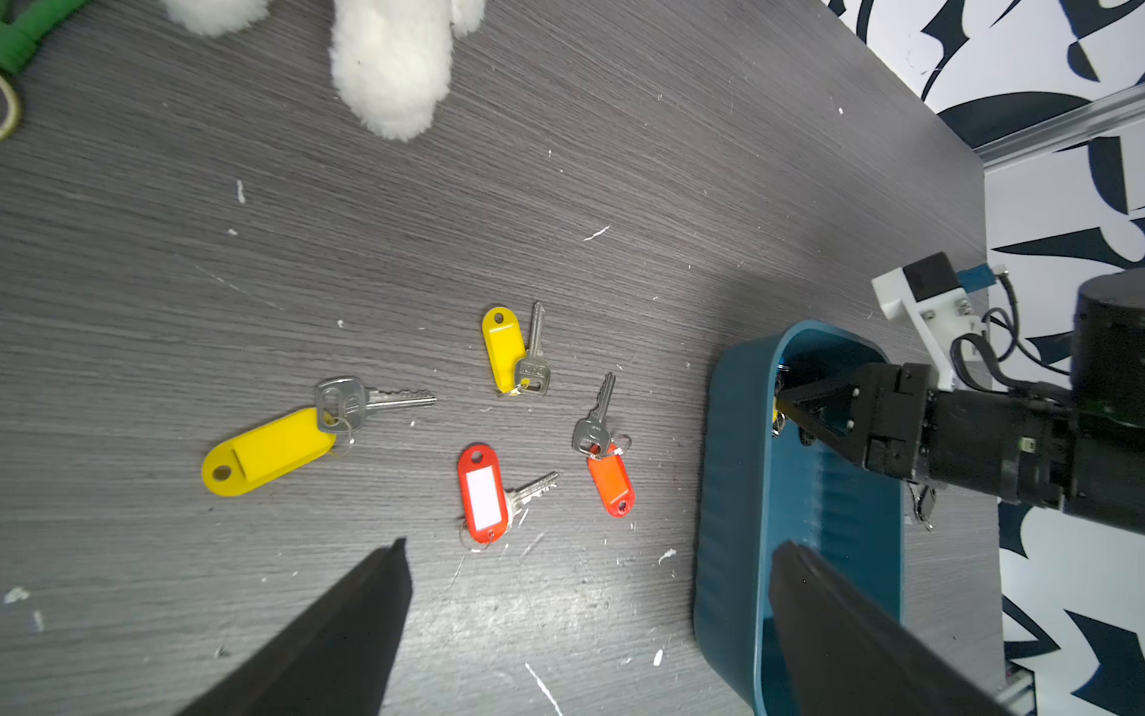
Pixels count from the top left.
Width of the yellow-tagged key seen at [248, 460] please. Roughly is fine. Best guess: 2 cm.
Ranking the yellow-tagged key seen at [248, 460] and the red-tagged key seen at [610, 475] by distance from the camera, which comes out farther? The more distant is the red-tagged key.
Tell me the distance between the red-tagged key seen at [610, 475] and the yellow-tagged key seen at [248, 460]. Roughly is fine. It comes to 19 cm.
